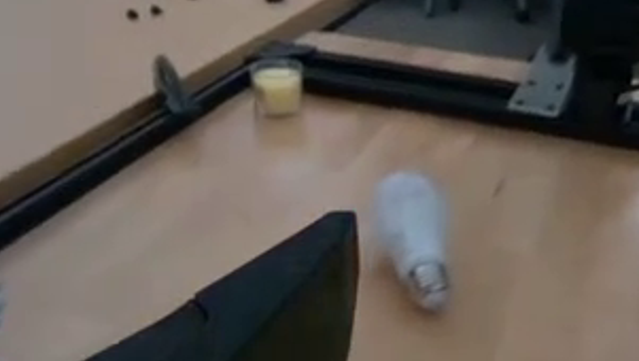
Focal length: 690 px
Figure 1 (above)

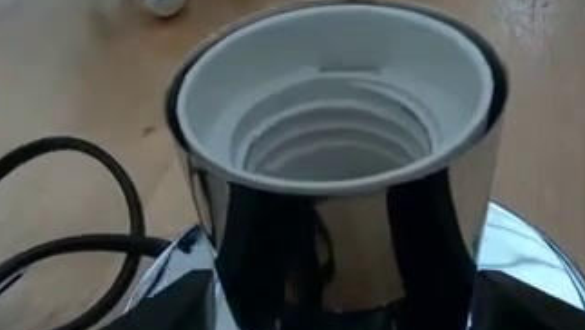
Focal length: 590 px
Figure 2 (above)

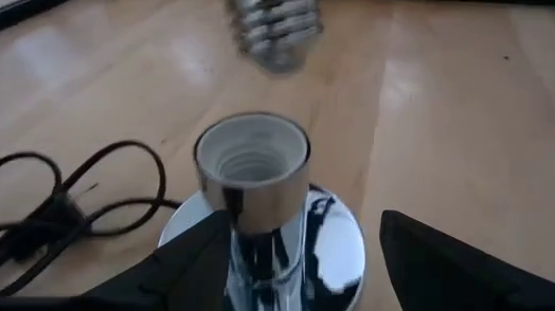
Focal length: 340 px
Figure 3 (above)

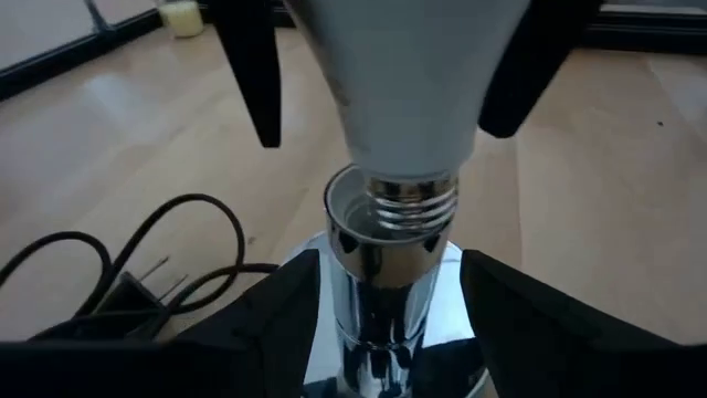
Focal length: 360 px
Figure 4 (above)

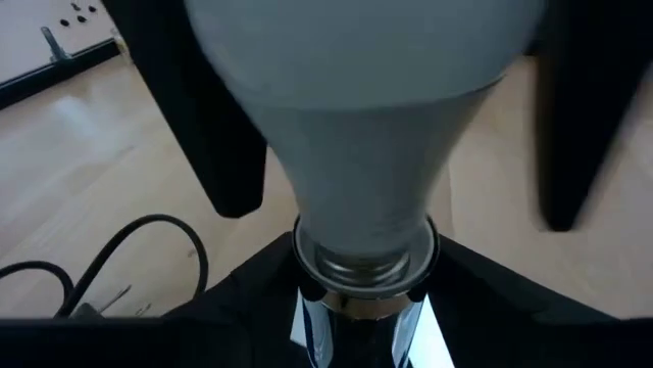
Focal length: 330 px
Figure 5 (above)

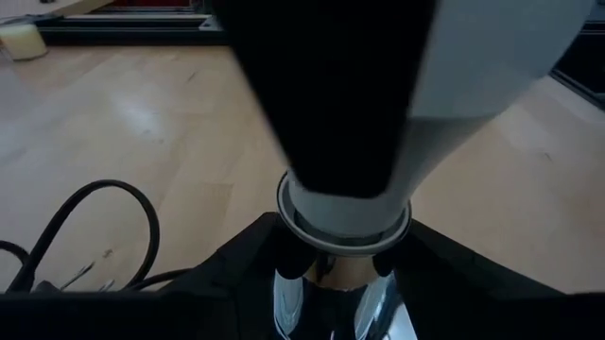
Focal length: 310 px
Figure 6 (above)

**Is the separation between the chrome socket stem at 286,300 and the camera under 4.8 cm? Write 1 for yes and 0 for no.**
0

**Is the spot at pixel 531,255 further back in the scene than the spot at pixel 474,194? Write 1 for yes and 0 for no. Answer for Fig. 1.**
0

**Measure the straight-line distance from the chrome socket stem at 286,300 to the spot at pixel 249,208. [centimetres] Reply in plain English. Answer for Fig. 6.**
Straight-line distance, the chrome socket stem at 286,300 to the spot at pixel 249,208: 9.3 cm.

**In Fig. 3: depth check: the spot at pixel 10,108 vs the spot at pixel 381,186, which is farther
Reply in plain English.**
Seen from the camera, of the spot at pixel 10,108 and the spot at pixel 381,186 the further one is the spot at pixel 10,108.

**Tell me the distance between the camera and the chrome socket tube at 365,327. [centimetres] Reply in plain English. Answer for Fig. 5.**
The estimated depth of the chrome socket tube at 365,327 from the camera is 8.7 cm.

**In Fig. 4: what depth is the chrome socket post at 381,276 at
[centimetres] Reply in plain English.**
The distance from the camera to the chrome socket post at 381,276 is 9.2 cm.

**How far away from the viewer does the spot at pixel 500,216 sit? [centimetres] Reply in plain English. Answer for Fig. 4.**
Looking through the camera, the spot at pixel 500,216 is about 21.6 cm away.

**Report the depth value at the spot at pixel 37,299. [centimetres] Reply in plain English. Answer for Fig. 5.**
As far as I can tell, the spot at pixel 37,299 is 17.7 cm from the camera.

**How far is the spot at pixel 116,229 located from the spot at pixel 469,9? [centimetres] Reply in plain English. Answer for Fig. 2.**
The real-world distance between the spot at pixel 116,229 and the spot at pixel 469,9 is approximately 16.4 cm.

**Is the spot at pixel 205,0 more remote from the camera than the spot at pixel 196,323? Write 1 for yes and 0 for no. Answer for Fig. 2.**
1

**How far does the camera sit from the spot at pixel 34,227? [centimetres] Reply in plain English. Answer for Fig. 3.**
Relative to the camera, the spot at pixel 34,227 sits at a depth of 18.8 cm.

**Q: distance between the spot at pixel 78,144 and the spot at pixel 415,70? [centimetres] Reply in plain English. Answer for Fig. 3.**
Straight-line distance, the spot at pixel 78,144 to the spot at pixel 415,70: 30.1 cm.

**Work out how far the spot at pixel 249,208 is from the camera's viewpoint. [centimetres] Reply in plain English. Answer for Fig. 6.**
Along the camera's viewing axis, the spot at pixel 249,208 is 18.9 cm out.

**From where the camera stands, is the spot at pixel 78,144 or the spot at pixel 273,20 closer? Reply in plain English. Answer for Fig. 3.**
Comparing how far the spot at pixel 78,144 and the spot at pixel 273,20 are from the camera, the nearer is the spot at pixel 273,20.

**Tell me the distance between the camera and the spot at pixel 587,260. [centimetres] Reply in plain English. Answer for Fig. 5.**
The camera sees the spot at pixel 587,260 at a depth of 17.5 cm.

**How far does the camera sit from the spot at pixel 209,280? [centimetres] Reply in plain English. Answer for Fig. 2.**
Looking through the camera, the spot at pixel 209,280 is about 10.0 cm away.

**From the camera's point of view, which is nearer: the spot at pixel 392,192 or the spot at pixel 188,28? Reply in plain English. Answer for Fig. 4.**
Between the spot at pixel 392,192 and the spot at pixel 188,28, the one that comes first in depth is the spot at pixel 392,192.

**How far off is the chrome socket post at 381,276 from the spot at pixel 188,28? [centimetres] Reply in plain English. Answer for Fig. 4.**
Between the spot at pixel 188,28 and the chrome socket post at 381,276, the distance is 50.5 cm.

